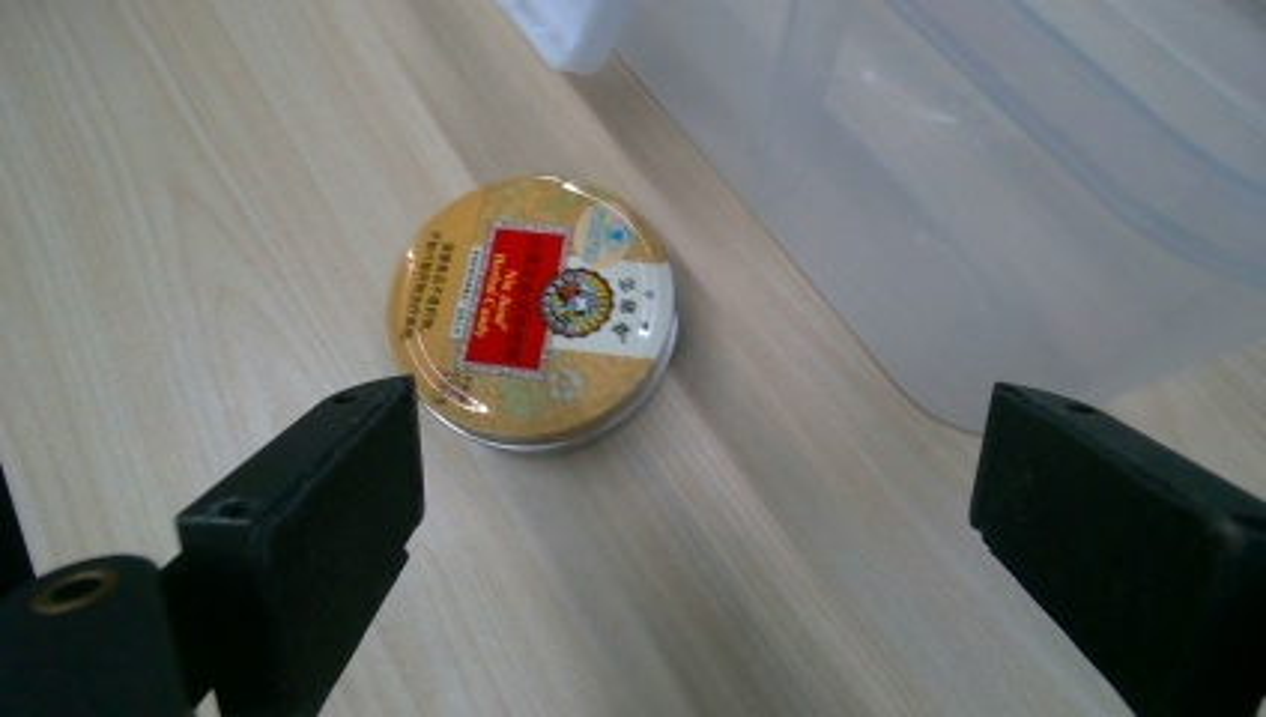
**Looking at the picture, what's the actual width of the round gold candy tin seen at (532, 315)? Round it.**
Roughly 3 inches.

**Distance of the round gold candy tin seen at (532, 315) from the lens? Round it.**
Roughly 6 inches.

